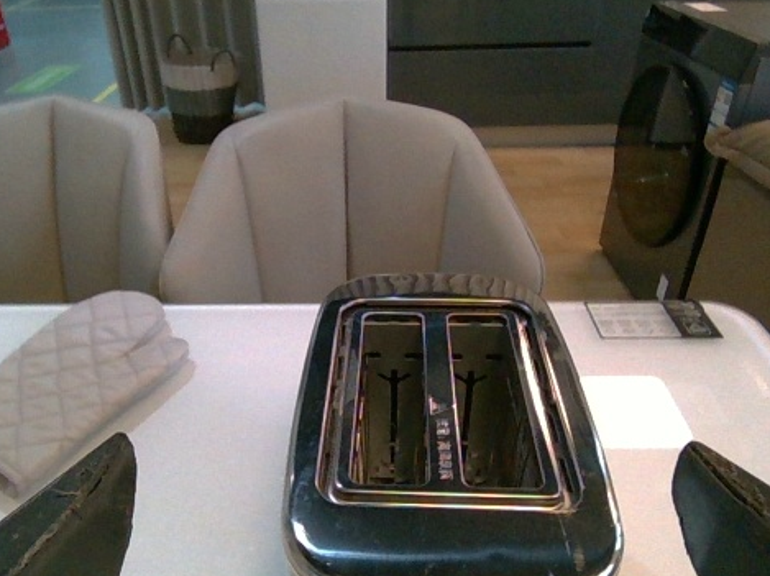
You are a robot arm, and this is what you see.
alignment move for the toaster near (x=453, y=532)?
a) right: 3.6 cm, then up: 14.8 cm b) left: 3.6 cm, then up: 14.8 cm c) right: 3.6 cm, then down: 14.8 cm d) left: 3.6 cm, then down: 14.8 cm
c)
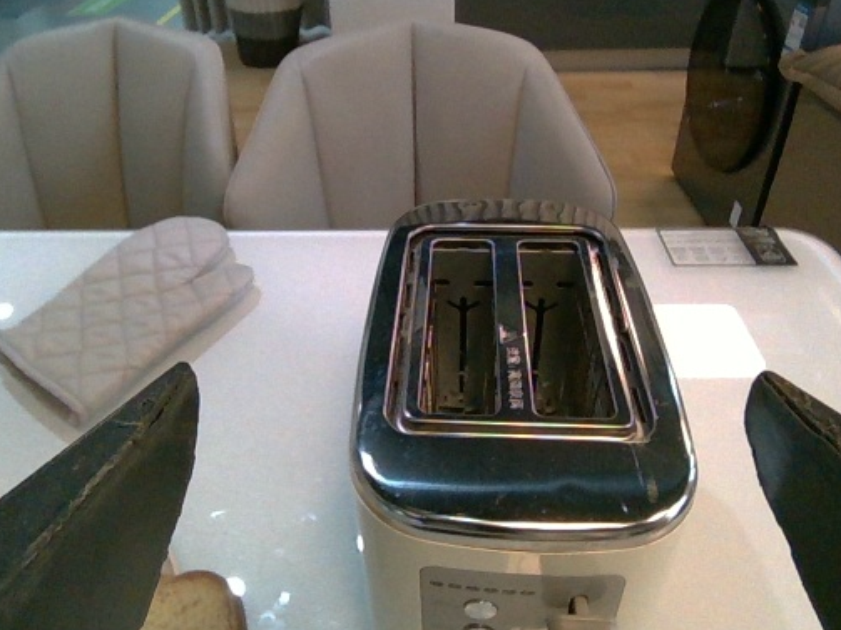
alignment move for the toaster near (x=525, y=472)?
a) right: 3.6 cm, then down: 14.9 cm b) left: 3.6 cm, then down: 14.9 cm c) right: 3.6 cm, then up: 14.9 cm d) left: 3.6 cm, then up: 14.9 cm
a)
